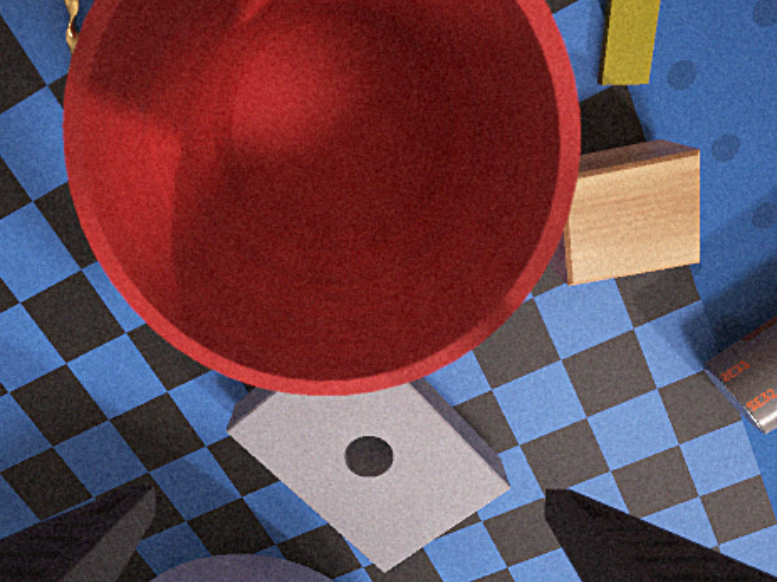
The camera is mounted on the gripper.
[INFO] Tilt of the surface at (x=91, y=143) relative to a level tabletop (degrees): 86
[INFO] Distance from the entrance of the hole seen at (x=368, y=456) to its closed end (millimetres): 12
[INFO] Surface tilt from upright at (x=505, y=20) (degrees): 6
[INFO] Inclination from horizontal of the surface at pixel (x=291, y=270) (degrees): 74
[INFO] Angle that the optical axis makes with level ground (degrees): 70
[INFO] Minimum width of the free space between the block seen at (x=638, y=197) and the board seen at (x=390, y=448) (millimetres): 43
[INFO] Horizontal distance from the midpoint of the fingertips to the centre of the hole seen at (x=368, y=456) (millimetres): 16
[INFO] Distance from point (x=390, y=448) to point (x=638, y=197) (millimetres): 87
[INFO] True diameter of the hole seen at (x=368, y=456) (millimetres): 13
